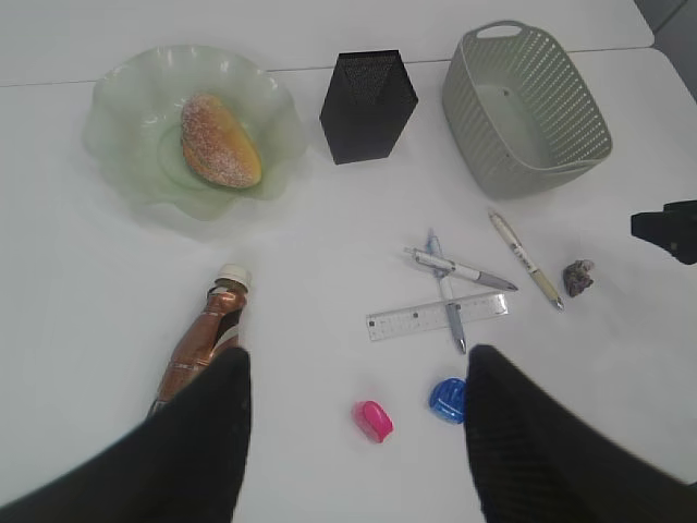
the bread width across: 3 inches.
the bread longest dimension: 4 inches.
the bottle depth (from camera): 19 inches.
